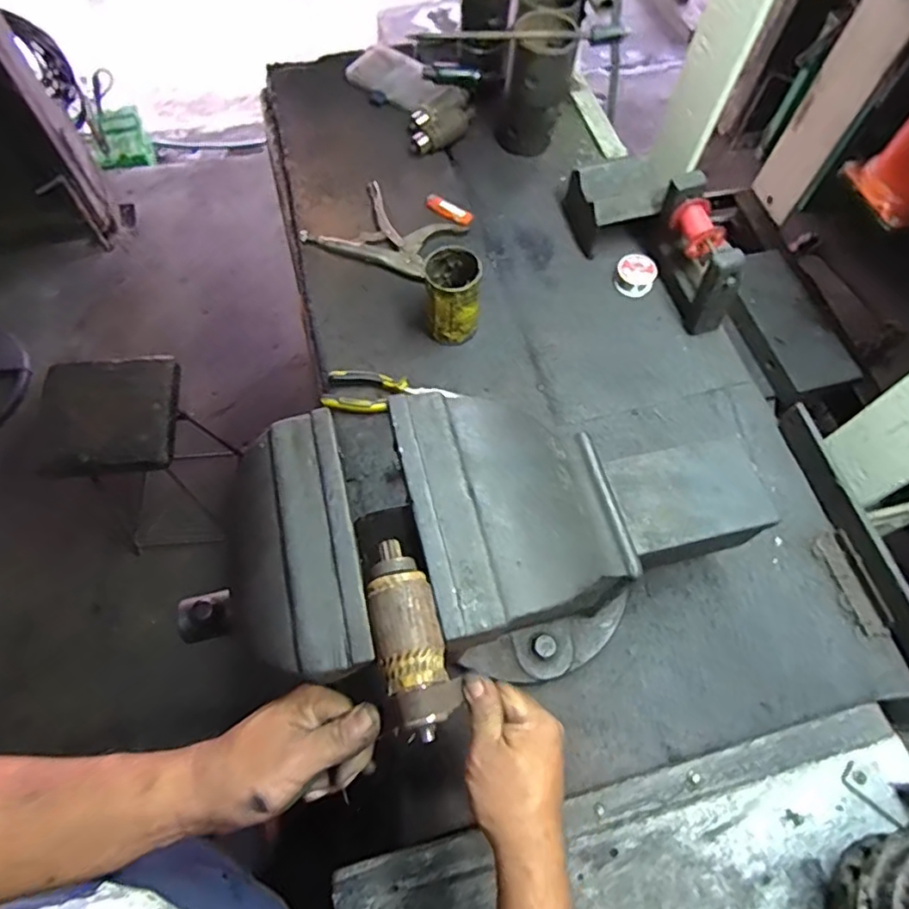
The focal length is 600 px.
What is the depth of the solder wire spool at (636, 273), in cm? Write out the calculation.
Endpoints: (636, 253), (636, 298)
Actual size ~ 6.8 cm
Size in the image = 298 - 253 = 45 px
Distance from the camera = focal length * actual size / size in the image = 600 * 6.8 / 45 = 90.7 cm
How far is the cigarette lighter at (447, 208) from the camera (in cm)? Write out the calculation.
Endpoints: (426, 199), (471, 222)
Actual size ~ 8.1 cm
Size in the image = sqrt((471 - 426)**2 + (222 - 199)**2) = 51 px
Distance from the camera = focal length * actual size / size in the image = 600 * 8.1 / 51 = 95.3 cm
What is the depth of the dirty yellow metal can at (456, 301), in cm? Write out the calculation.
Endpoints: (453, 246), (453, 344)
Actual size ~ 13.4 cm
Size in the image = 344 - 246 = 98 px
Distance from the camera = focal length * actual size / size in the image = 600 * 13.4 / 98 = 82.0 cm
